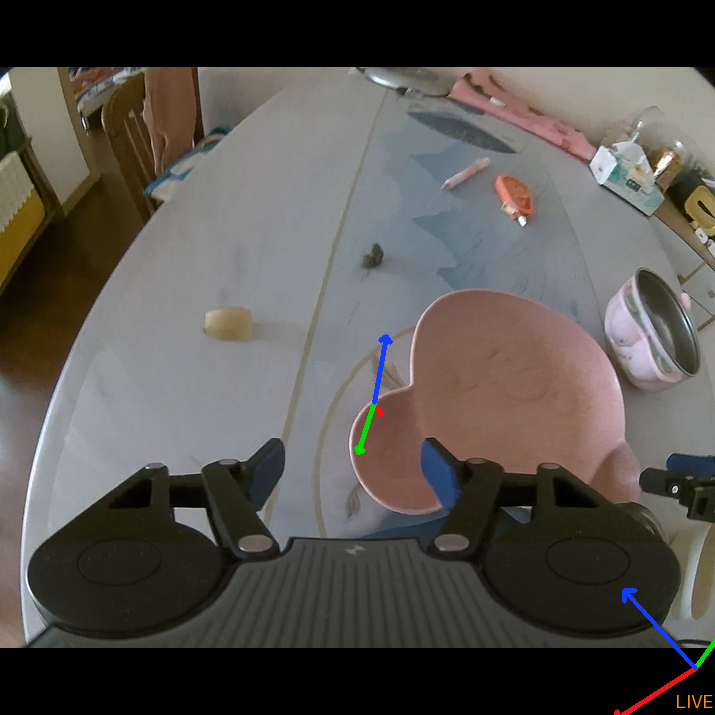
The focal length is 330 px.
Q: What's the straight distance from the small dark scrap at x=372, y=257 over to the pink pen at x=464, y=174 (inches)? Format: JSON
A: {"result_in": 8}
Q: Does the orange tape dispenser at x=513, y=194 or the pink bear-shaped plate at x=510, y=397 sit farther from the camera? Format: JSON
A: {"result": "orange tape dispenser"}
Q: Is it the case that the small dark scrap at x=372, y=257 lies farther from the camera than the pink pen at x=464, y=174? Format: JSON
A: {"result": false}
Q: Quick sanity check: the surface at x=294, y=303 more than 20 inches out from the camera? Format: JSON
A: {"result": false}
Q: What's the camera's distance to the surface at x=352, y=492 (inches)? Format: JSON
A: {"result_in": 8}
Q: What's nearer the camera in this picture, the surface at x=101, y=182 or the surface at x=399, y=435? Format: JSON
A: {"result": "surface at x=399, y=435"}
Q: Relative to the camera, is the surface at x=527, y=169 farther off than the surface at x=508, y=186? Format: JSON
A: {"result": true}
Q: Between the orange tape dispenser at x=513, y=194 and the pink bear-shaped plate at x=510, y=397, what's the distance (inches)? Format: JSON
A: {"result_in": 10}
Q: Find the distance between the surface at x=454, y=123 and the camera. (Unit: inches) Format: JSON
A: {"result_in": 17}
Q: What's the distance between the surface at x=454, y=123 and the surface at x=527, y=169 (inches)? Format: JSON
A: {"result_in": 6}
